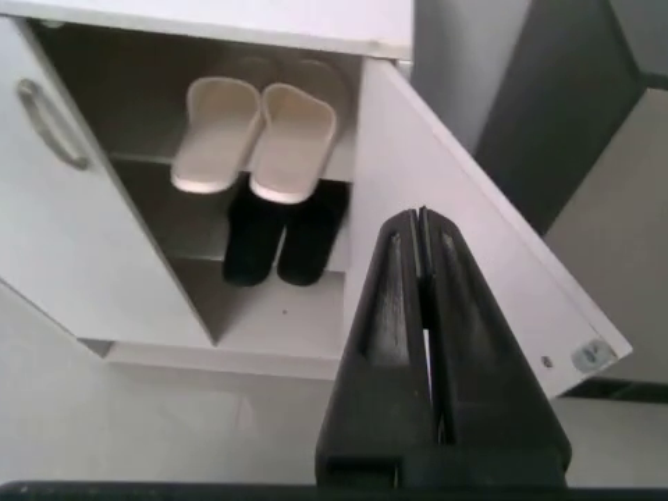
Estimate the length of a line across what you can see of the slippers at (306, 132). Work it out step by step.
Real span: about 9.2 cm
Endpoints: (264, 127), (336, 137)
Span in the image = sqrt((336 - 264)^2 + (137 - 127)^2) = 73 px
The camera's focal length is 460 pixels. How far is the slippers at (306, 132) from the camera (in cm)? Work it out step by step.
Distance from the camera = focal length * real span / span in the image = 460 * 9.2 / 73 = 58.0 cm
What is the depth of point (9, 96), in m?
0.40
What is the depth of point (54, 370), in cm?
103.4
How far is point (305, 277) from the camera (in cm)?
76.9
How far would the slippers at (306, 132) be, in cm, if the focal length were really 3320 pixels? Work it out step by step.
Distance from the camera = focal length * real span / span in the image = 3320 * 9.2 / 73 = 418.4 cm
